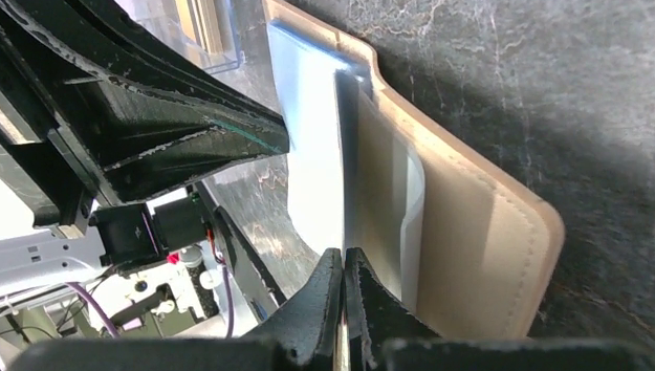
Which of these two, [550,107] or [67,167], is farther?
[67,167]

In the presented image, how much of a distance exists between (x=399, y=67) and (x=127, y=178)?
131 mm

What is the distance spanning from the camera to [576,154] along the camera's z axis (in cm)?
8.4

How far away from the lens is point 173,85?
0.177m

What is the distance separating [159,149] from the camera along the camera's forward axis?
191 millimetres

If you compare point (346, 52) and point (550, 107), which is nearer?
point (550, 107)

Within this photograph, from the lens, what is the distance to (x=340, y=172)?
16.4 centimetres

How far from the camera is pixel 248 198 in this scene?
379 millimetres

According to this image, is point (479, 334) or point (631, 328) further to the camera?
point (479, 334)

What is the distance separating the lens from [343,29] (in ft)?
0.492

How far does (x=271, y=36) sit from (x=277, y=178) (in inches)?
4.35

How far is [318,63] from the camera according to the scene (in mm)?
160

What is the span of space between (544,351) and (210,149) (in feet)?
0.617

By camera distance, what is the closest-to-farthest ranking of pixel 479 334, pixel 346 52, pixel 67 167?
pixel 479 334
pixel 346 52
pixel 67 167

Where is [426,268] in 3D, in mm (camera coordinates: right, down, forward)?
(30, 25, 134)

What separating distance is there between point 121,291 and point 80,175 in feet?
4.623

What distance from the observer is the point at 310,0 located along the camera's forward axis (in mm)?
164

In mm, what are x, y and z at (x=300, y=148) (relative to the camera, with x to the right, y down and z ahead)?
(-11, -16, 195)

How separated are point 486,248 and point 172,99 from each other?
0.421 ft

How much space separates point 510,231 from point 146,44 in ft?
0.500

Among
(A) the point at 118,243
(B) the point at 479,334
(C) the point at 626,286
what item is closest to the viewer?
(C) the point at 626,286

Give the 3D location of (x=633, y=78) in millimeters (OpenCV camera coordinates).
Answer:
(49, -17, 71)

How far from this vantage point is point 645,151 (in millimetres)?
72
